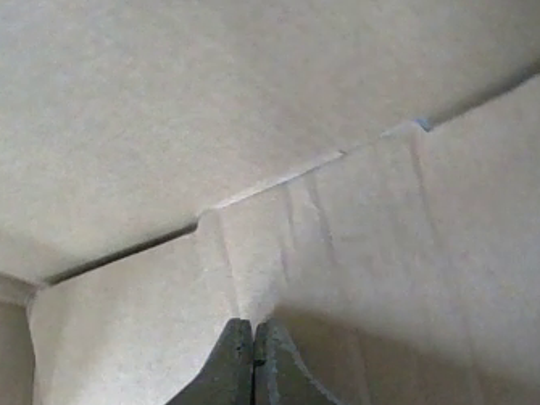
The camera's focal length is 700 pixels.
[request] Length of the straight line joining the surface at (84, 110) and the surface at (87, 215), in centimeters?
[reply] 4.1 cm
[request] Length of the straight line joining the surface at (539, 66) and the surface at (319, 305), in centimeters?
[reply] 5.9 cm
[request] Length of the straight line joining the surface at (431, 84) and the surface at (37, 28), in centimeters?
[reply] 6.5 cm
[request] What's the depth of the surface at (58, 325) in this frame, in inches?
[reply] 7.2 in
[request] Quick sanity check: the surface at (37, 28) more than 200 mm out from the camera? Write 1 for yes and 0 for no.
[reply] 0
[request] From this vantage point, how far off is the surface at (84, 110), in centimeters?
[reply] 11.8 cm
